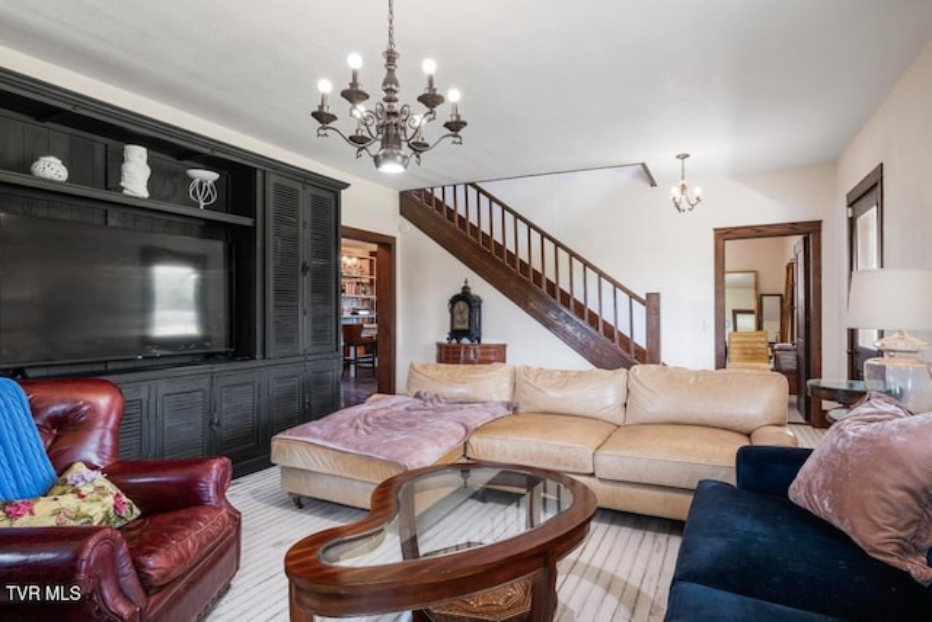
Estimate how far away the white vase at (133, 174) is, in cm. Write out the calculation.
Edge pixels: (137, 145), (134, 196)
Real size ≈ 33.9 cm
Size in pixels = √((137 - 134)² + (196 - 145)²) = 51 px
Focal length ≈ 510 px
Depth = focal length × real size / size in pixels = 510 × 33.9 / 51 = 339.0 cm
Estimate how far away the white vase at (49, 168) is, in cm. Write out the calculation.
Edge pixels: (30, 166), (68, 175)
Real size ≈ 22.4 cm
Size in pixels = √((68 - 30)² + (175 - 166)²) = 39 px
Depth = focal length × real size / size in pixels = 510 × 22.4 / 39 = 292.9 cm
